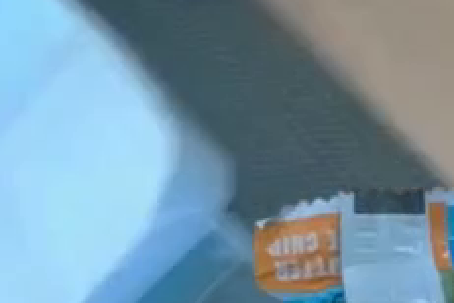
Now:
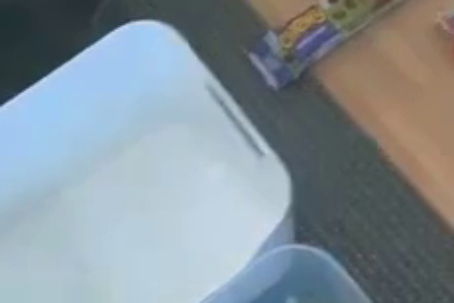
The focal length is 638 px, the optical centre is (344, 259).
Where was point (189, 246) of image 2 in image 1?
[121, 195]
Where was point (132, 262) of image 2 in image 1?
[67, 218]
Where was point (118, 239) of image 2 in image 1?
[50, 194]
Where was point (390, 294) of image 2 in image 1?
hidden
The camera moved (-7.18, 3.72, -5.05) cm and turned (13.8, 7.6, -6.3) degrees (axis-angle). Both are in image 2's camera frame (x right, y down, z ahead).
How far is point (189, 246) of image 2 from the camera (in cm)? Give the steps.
Match in image 1: (121, 195)
Lens distortion: small
Corrected for the turn = (121, 195) rotated by (-13.8, -7.6, 6.3) degrees = (21, 320)
Shift in x = 21 - 189 = -168 px
Pixels from centre = 21 - 344 = -323 px
Depth = (focal length * move right - pixels from centre * move ahead) / shift = (638 * (-7.18) - (-323) * (-5.05)) / (-168) = (-4580.84 - 1631.15) / (-168) = -6211.99 / (-168) = 37.0 cm
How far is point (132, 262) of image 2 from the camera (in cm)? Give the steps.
Match in image 1: (67, 218)
Lens distortion: small
Corrected for the turn = (67, 218) rotated by (-13.8, -7.6, 6.3) degrees = (-45, 338)
Shift in x = -45 - 132 = -177 px
Pixels from centre = -45 - 344 = -389 px
Depth = (focal length * move right - pixels from centre * move ahead) / shift = (638 * (-7.18) - (-389) * (-5.05)) / (-177) = (-4580.84 - 1964.45) / (-177) = -6545.29 / (-177) = 37.0 cm
